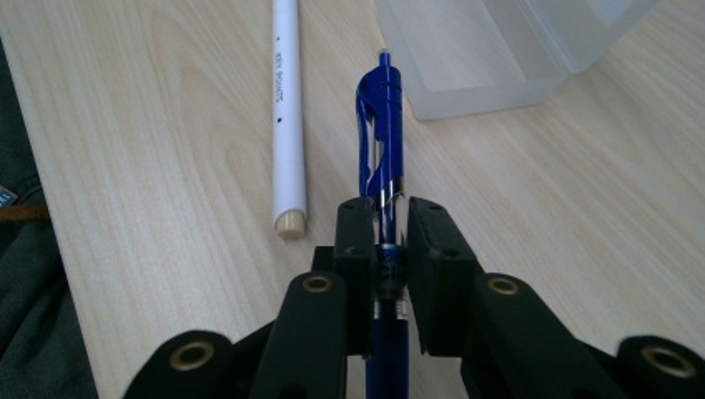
How big is the depth gap between the spot at <464, 231> and the spot at <325, 290>? A rough figure will do. ~3 in
Check: the spot at <205, 125> nearer than 13 in to camera? Yes
distance camera the spot at <148, 95>
A rough figure will do. ~6 in
Say how far the spot at <325, 290> is from the spot at <153, 183>. A rough figure will do. ~4 in
I'd like the distance from the camera to the spot at <458, 95>. A rough figure will do. ~6 in
